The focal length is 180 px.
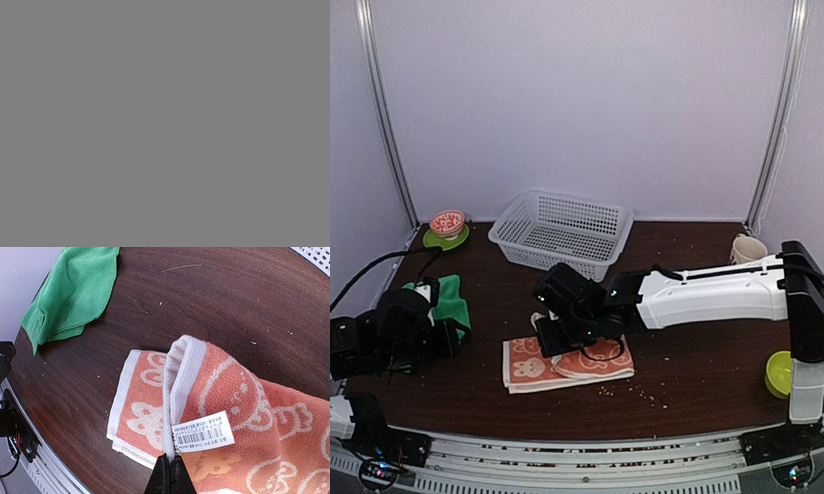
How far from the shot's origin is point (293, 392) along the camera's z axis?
131mm

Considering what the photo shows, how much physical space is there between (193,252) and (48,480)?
46.1 cm

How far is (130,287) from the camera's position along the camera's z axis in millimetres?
232

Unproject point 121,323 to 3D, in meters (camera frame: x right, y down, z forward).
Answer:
(-0.062, -0.063, 0.225)

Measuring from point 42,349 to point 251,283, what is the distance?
0.36 metres

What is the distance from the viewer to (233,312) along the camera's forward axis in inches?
7.13

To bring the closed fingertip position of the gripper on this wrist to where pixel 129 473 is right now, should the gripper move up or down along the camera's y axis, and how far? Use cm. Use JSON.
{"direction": "down", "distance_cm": 7.6}

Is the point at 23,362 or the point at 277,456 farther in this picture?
the point at 23,362

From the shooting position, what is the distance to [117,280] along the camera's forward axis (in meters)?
0.24

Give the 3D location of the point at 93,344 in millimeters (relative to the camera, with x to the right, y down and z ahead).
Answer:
(-106, -35, 235)

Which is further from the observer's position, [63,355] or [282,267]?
[63,355]

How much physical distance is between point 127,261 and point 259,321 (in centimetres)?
21.9

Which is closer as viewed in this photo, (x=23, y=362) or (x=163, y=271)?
(x=163, y=271)

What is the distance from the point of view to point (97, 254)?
0.24 metres

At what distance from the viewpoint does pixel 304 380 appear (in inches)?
5.77

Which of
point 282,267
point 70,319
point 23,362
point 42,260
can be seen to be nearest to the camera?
point 282,267

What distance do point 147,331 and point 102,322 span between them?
0.255 ft

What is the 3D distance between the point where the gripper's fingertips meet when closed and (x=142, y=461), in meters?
0.11

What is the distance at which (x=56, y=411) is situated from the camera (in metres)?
0.24

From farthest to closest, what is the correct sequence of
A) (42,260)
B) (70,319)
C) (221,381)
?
1. (42,260)
2. (70,319)
3. (221,381)

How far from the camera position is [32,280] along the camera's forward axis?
1.122 feet

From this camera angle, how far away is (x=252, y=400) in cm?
11.4

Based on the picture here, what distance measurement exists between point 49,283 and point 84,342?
0.383ft

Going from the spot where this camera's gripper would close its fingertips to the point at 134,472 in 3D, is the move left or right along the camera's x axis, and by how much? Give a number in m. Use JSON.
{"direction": "left", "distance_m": 0.043}

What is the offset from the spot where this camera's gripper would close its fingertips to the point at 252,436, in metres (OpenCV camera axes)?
(0.062, -0.004, 0.023)

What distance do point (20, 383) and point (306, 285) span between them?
54.5 cm

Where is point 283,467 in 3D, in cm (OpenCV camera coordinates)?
(11.2, 9.4, 12.4)
